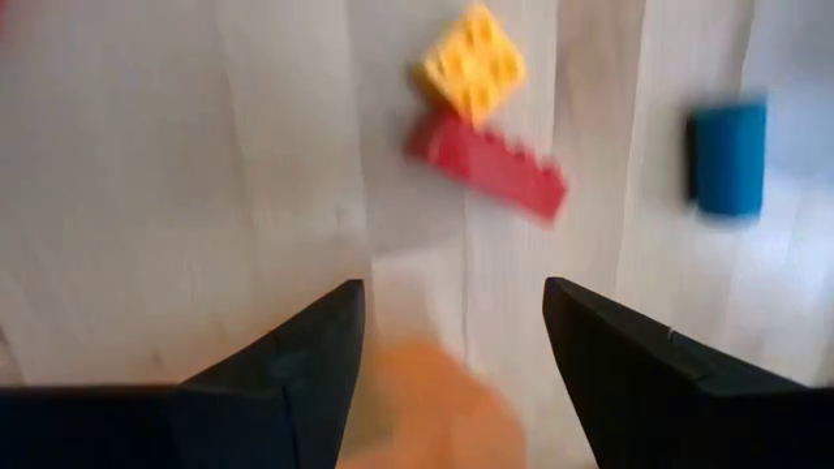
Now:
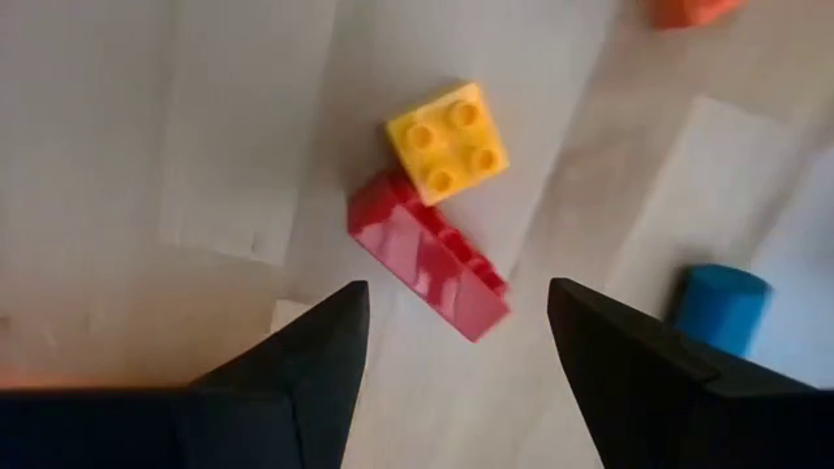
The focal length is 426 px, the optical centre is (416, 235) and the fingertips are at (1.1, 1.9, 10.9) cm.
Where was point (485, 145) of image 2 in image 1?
[505, 55]
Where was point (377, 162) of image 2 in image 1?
[418, 104]
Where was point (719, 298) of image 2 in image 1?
[726, 127]
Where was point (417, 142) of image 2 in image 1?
[453, 69]
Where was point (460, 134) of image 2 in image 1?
[484, 51]
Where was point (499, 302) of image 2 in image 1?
[556, 186]
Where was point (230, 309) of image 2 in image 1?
[334, 279]
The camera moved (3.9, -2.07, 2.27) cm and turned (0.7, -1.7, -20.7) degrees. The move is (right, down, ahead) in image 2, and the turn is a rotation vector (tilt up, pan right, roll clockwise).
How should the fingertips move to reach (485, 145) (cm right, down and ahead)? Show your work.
Same point in image 1: (505, 55)
Lens distortion: small
Corrected for the turn = (505, 55) rotated by (-0.7, 1.7, 20.7) degrees = (575, 105)
Shift in x = 575 - 485 = 90 px
Pixels from centre = 575 - 416 = 159 px
Depth = (focal length · move right - pixels from centre · move ahead) / shift = (426 · 3.9 - 159 · 2.27) / 90 = (1661.4 - 360.93) / 90 = 1300.47 / 90 = 14.4 cm
Right of the camera = (x - centre x) · depth / focal length = (485 - 416) · 14.4 / 426 = 2.3 cm
Down from the camera = (y - centre y) · depth / focal length = (145 - 235) · 14.4 / 426 = -3.0 cm
From the fingertips = (right, down, depth) - fingertips = (2.3, -3.0, 14.4) - (1.1, 1.9, 10.9) = (1.2, -4.9, 3.5) cm
Would the fingertips close on that exact spot? no
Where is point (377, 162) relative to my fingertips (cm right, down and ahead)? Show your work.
Same point in image 1: (418, 104)
Lens distortion: small
Corrected for the turn = (418, 104) rotated by (-0.7, 1.7, 20.7) degrees = (476, 121)
Shift in x = 476 - 377 = 99 px
Pixels from centre = 476 - 416 = 60 px
Depth = (focal length · move right - pixels from centre · move ahead) / shift = (426 · 3.9 - 60 · 2.27) / 99 = (1661.4 - 136.2) / 99 = 1525.2 / 99 = 15.4 cm
Right of the camera = (x - centre x) · depth / focal length = (377 - 416) · 15.4 / 426 = -1.4 cm
Down from the camera = (y - centre y) · depth / focal length = (162 - 235) · 15.4 / 426 = -2.6 cm
From the fingertips = (right, down, depth) - fingertips = (-1.4, -2.6, 15.4) - (1.1, 1.9, 10.9) = (-2.5, -4.5, 4.5) cm
Would the fingertips close on that exact spot? no
